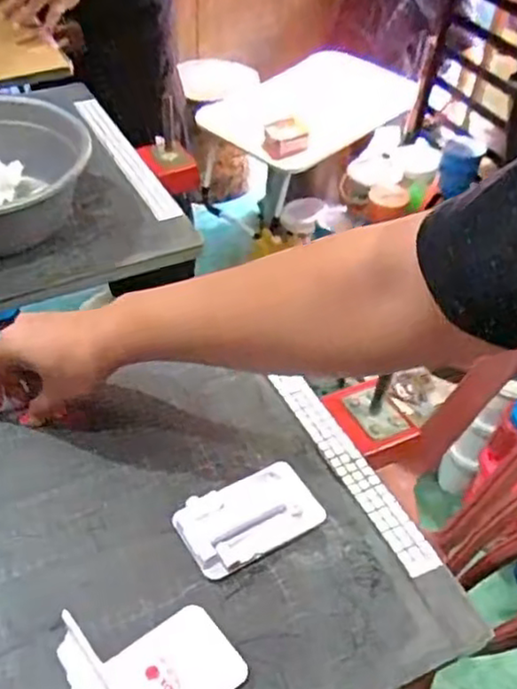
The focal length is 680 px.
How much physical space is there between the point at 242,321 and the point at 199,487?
0.161 m

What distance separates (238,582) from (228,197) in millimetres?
2006

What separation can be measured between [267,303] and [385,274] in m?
0.085

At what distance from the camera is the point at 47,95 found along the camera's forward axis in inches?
40.73

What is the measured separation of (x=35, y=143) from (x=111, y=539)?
21.24 inches

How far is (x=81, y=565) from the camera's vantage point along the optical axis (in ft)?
1.622

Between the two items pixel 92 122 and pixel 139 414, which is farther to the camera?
pixel 92 122

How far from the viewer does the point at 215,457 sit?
1.872ft

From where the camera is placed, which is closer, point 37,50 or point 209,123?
point 37,50

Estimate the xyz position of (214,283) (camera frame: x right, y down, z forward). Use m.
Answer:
(-0.032, -0.042, 0.485)

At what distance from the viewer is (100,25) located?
1235mm

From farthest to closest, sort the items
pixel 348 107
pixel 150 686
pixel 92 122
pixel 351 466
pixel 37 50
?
pixel 348 107 > pixel 37 50 > pixel 92 122 > pixel 351 466 > pixel 150 686

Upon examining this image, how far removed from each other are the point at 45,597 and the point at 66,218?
484 millimetres

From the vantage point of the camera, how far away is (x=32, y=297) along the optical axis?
2.347 ft

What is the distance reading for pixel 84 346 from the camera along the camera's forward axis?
0.518m

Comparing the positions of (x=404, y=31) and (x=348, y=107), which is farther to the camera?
(x=404, y=31)

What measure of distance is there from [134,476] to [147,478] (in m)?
0.011

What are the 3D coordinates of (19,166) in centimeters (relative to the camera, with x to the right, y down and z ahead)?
(-28.0, -20.8, 79.9)

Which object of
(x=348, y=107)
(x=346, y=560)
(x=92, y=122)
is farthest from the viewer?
(x=348, y=107)

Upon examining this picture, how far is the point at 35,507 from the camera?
0.528 metres

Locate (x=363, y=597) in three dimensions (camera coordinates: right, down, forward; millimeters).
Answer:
(79, 190, 496)

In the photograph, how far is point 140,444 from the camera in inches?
22.76

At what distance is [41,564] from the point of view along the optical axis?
0.492 meters
